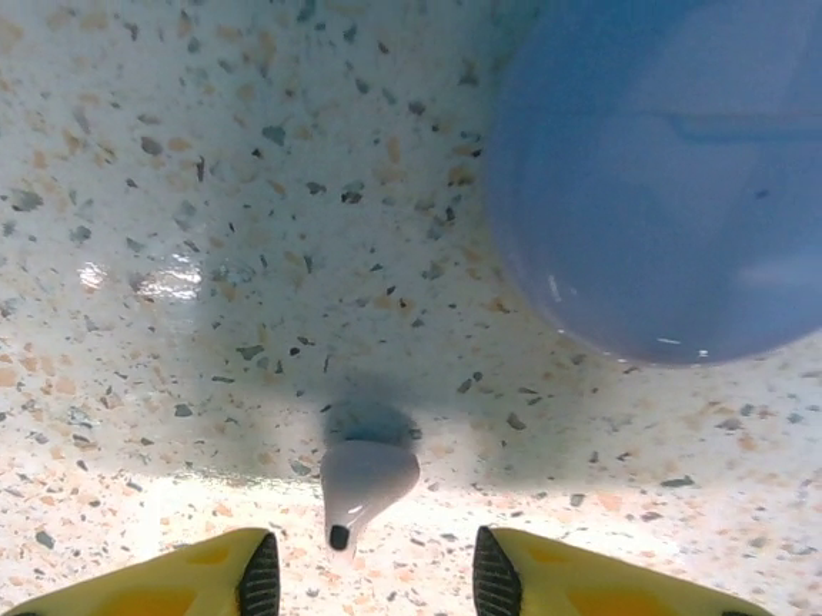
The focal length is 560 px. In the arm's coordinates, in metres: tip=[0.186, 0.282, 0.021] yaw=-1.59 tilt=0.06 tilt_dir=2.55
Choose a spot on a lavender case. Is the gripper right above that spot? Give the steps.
Lavender case: pixel (665, 171)
Spot straight below the gripper: (376, 540)
Gap right in the picture ≈ 0.029 m
Gap up in the picture ≈ 0.064 m
Picture right, in the arm's axes = (cos(yaw), sin(yaw)) = (cos(-1.59), sin(-1.59)) = (-0.019, -1.000)
Picture up, in the arm's axes = (-sin(yaw), cos(yaw)) = (1.000, -0.019)
Move = gap right × picture right + gap up × picture up = 0.029 × (-0.019, -1.000) + 0.064 × (1.000, -0.019) = (0.063, -0.030) m
Goal = tip + move = (0.186, 0.282) + (0.063, -0.030) = (0.249, 0.252) m
Distance to move = √(0.063² + (-0.030)²) = 0.070 m
Lined up (within 0.02 m)? 0.070 ≥ 0.02, so no
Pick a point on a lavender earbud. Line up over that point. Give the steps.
Lavender earbud: pixel (366, 482)
Spot straight below the gripper: (376, 540)
Gap right in the picture ≈ -0.002 m
Gap up in the picture ≈ 0.011 m
Picture right, in the arm's axes = (cos(yaw), sin(yaw)) = (cos(-1.59), sin(-1.59)) = (-0.019, -1.000)
Picture up, in the arm's axes = (-sin(yaw), cos(yaw)) = (1.000, -0.019)
Move = gap right × picture right + gap up × picture up = -0.002 × (-0.019, -1.000) + 0.011 × (1.000, -0.019) = (0.011, 0.002) m
Goal = tip + move = (0.186, 0.282) + (0.011, 0.002) = (0.197, 0.284) m
Distance to move = √(0.011² + 0.002²) = 0.011 m
Lined up before the move (within 0.02 m)? 0.011 < 0.02, so yes
